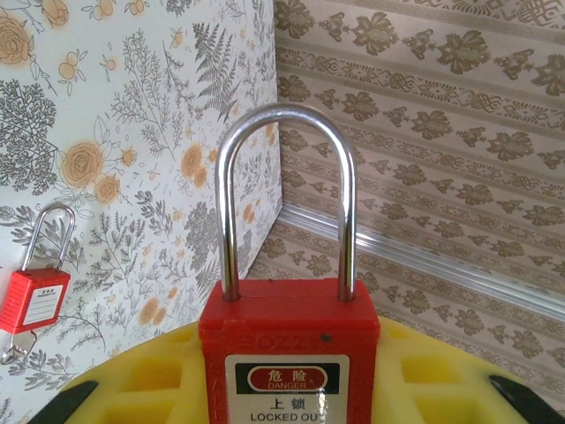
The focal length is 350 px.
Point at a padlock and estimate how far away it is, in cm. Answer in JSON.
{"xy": [36, 291], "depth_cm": 26.9}
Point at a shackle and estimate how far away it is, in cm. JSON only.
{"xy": [274, 112], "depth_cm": 7.5}
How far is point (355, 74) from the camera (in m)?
0.604
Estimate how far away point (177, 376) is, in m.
0.072
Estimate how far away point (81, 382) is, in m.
0.063
